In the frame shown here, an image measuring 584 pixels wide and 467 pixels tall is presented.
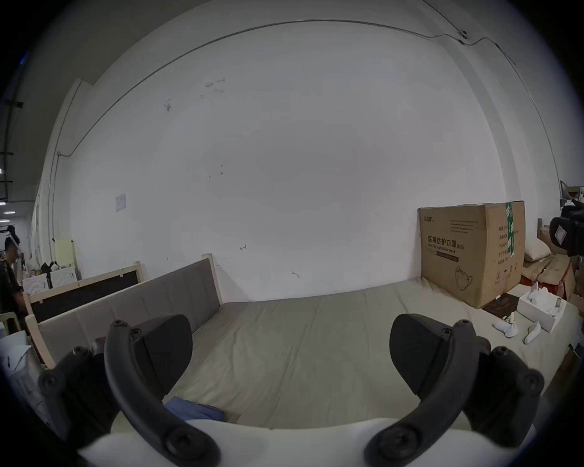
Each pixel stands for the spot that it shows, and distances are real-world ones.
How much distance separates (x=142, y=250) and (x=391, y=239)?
6.791 ft

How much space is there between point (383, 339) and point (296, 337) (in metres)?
0.377

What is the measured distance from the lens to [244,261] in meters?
1.186

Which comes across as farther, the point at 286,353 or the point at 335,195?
the point at 335,195

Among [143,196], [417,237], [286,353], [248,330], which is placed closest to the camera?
[286,353]

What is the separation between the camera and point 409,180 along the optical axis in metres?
1.039

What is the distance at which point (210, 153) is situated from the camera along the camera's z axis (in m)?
1.150

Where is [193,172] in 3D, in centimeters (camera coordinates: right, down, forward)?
(-74.7, -46.2, 117.2)

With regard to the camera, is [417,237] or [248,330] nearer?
[248,330]

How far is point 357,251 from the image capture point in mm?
1112

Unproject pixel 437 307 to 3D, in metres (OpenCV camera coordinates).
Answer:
(0.731, 0.373, 0.647)

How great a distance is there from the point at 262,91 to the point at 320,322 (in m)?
1.603

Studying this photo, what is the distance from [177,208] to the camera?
1.204 m

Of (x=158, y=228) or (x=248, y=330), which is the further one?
(x=158, y=228)

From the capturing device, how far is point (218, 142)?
44.80 inches

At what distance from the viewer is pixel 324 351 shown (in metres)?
0.590

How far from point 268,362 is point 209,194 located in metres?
1.109

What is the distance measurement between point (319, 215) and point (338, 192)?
0.195 m

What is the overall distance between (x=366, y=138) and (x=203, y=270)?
1412 millimetres

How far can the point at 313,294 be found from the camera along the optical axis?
1.157 m

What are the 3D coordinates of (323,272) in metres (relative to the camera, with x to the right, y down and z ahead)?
(0.205, 0.259, 1.141)

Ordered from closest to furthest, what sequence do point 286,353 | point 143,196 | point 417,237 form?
point 286,353 → point 417,237 → point 143,196

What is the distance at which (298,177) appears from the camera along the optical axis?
3.640ft
